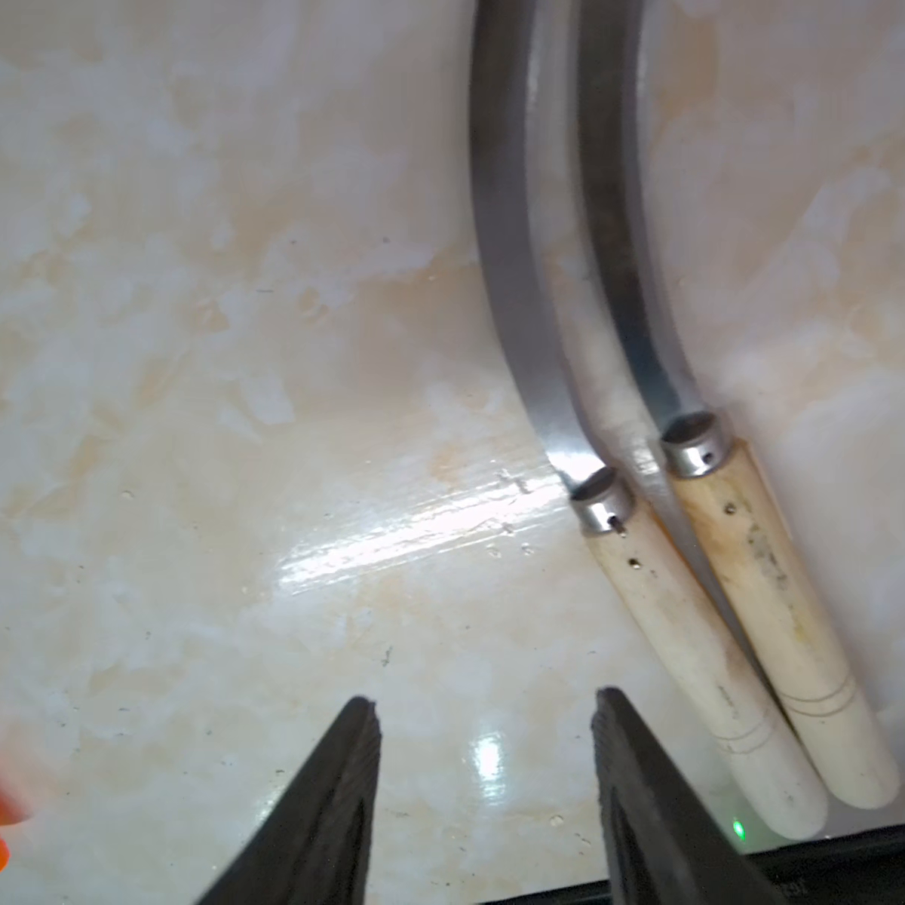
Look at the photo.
For the fingertips to meet the grey-bladed small sickle located at (506, 42), what sideways, vertical and forward/back shift is required?
3 millimeters to the right, then 112 millimeters up, then 81 millimeters forward.
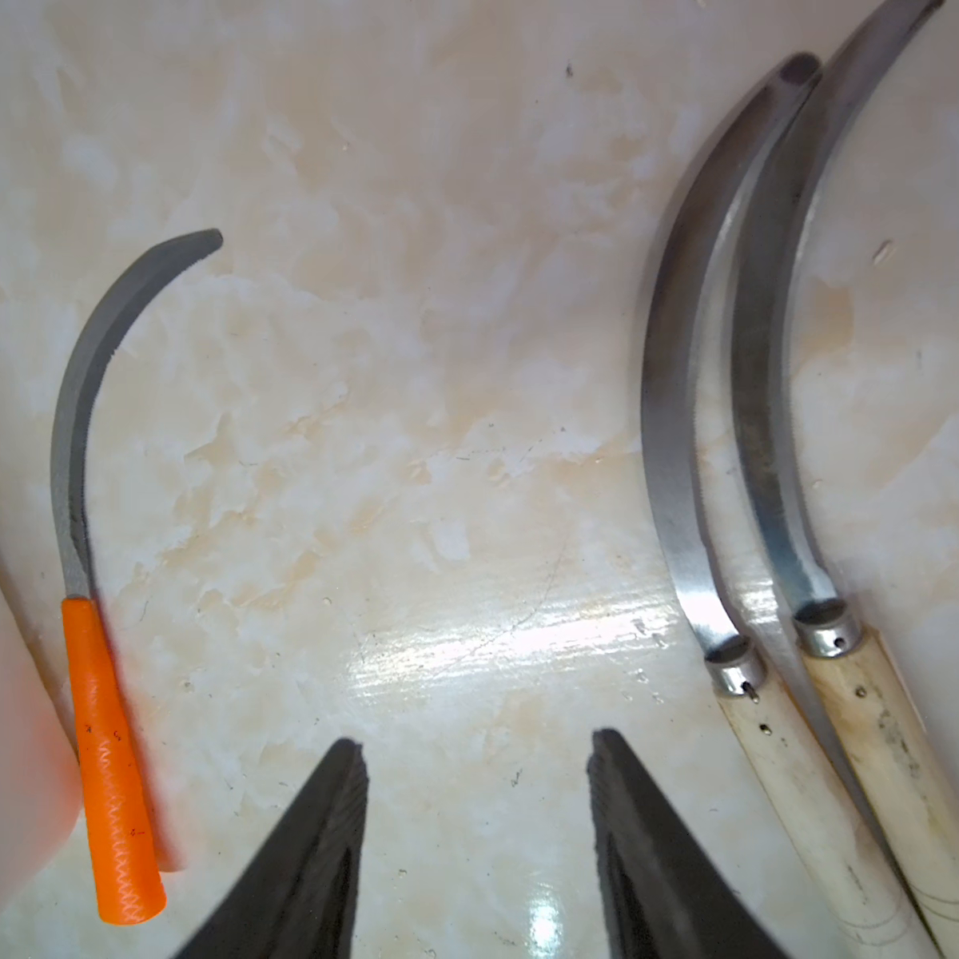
For the fingertips to meet the grey-bladed small sickle located at (169, 257), what sideways, vertical and forward/back shift is required?
121 millimeters to the left, then 61 millimeters up, then 154 millimeters forward.
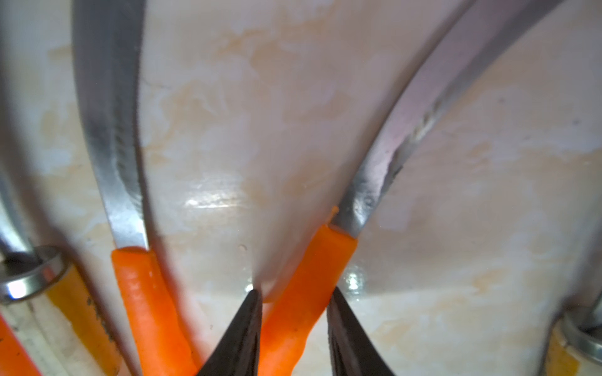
For the fingertips to meet the wooden handle located at (67, 294), what sideways, vertical and forward/back shift is required?
90 millimeters to the left, then 14 millimeters up, then 8 millimeters back.
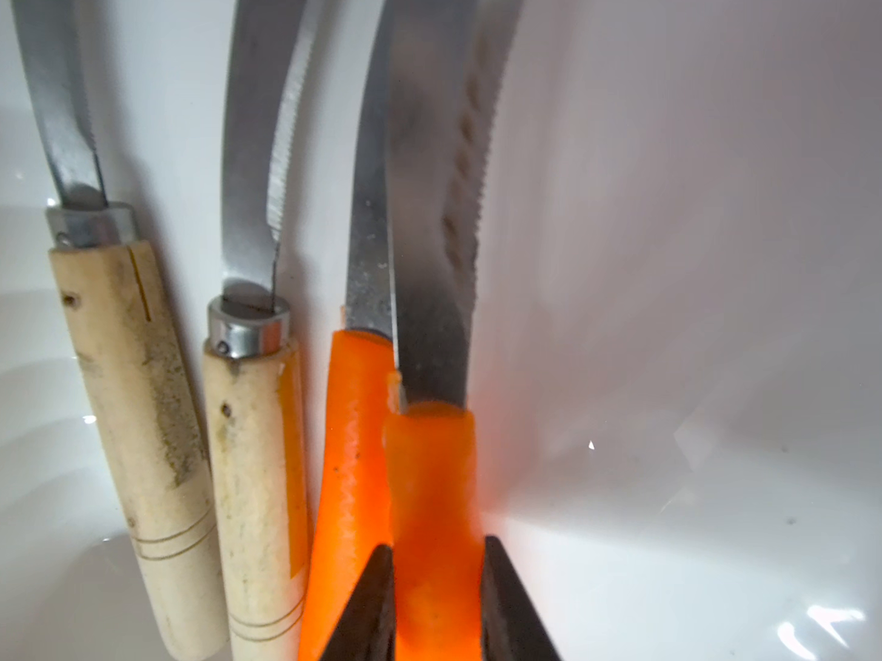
For the fingertips to meet the orange handle located at (430, 438), what sideways, vertical and forward/back shift is required?
2 millimeters to the left, then 38 millimeters up, then 3 millimeters back.
